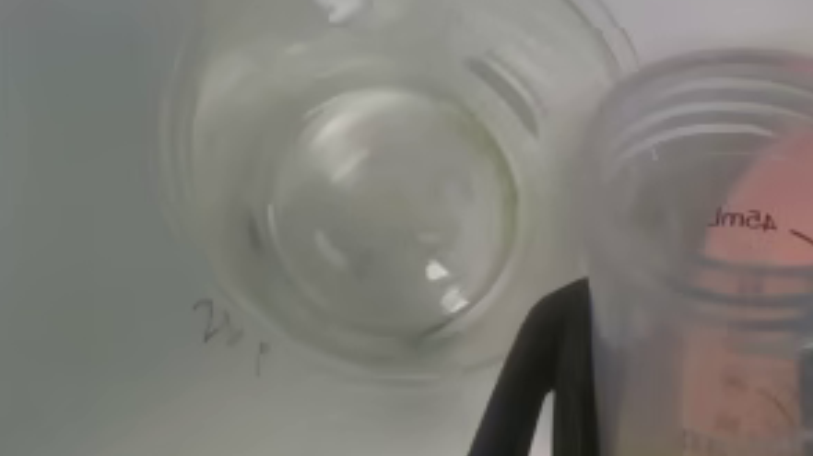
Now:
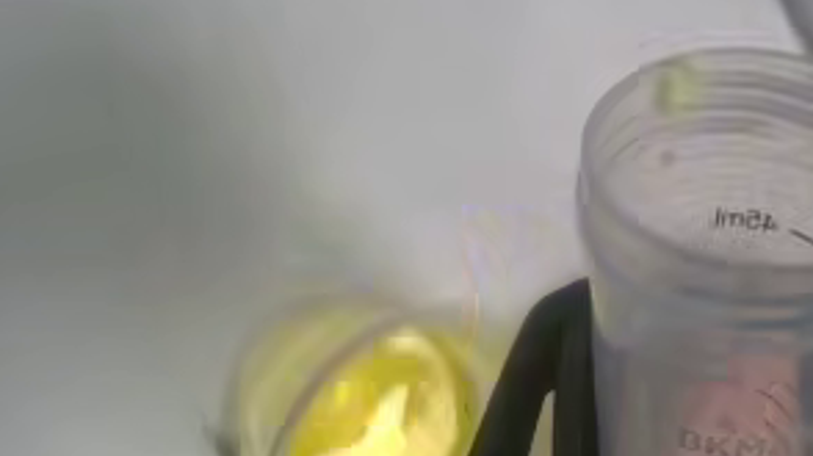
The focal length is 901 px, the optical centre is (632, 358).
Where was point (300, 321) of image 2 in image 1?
[323, 94]
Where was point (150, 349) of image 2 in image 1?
[162, 107]
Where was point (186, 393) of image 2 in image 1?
[197, 159]
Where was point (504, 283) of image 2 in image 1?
[555, 75]
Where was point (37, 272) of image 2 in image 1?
[48, 11]
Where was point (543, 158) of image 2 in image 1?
out of view
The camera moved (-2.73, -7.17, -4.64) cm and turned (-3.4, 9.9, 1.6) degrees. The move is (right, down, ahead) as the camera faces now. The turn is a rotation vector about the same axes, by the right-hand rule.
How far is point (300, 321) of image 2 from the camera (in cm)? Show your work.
In image 1: (323, 94)
Lens distortion: small
With the camera's turn undone = (323, 94) rotated by (3.4, -9.9, -1.6) degrees = (118, 22)
Shift in y = 22 − 321 = -299 px
Pixels from centre = 22 − 358 = -336 px
Depth = (focal length × move down − pixels from centre × move ahead) ÷ shift = (901 × (-7.17) − (-336) × (-4.64)) ÷ (-299) = (-6460.17 − 1559.04) ÷ (-299) = -8019.21 ÷ (-299) = 26.8 cm
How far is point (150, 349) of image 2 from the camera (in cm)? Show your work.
In image 1: (162, 107)
Lens distortion: small
With the camera's turn undone = (162, 107) rotated by (3.4, -9.9, -1.6) degrees = (-80, 32)
Shift in y = 32 − 349 = -317 px
Pixels from centre = 32 − 358 = -326 px
Depth = (focal length × move down − pixels from centre × move ahead) ÷ shift = (901 × (-7.17) − (-326) × (-4.64)) ÷ (-317) = (-6460.17 − 1512.64) ÷ (-317) = -7972.81 ÷ (-317) = 25.2 cm
